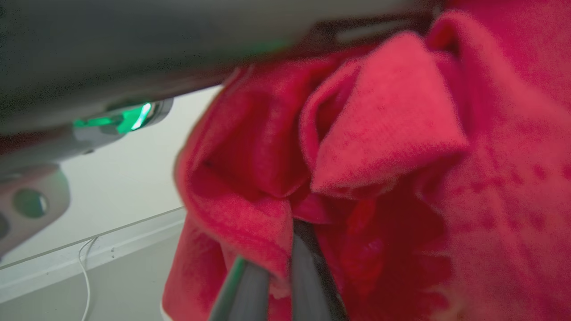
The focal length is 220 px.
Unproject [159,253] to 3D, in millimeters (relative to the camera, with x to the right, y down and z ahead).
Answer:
(-402, 246, 695)

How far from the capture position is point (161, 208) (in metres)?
0.688

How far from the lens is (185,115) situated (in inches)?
24.43

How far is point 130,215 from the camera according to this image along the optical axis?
0.636m

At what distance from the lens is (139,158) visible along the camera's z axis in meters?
0.591

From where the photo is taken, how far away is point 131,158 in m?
0.579

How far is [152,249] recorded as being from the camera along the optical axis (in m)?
0.707

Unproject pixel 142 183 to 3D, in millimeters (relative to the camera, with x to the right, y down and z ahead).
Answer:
(-409, 16, 621)

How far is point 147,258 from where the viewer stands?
26.65 inches

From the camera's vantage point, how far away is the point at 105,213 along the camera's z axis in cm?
59.6

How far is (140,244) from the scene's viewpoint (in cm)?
68.1
